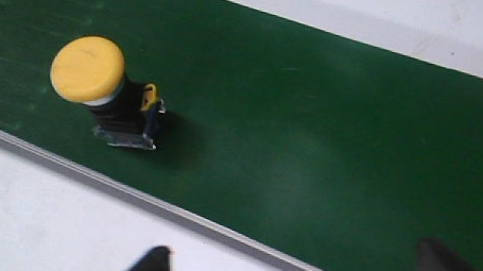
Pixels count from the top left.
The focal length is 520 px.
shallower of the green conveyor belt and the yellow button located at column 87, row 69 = yellow button
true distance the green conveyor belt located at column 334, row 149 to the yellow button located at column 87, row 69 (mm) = 145
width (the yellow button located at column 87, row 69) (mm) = 34
